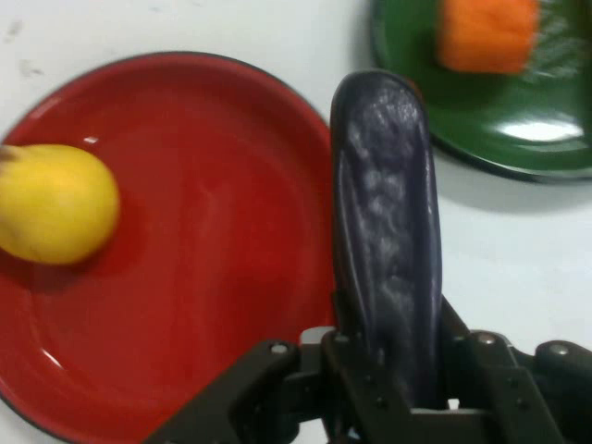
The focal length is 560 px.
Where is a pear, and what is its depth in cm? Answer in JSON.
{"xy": [55, 204], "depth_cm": 30.0}
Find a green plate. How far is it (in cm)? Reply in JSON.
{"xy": [518, 139], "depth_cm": 34.8}
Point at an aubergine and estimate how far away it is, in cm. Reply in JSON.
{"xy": [384, 213], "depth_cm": 16.2}
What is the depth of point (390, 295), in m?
0.156
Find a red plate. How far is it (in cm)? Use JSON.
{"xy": [223, 232], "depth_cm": 35.3}
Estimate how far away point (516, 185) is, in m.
0.350
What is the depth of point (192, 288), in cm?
34.5
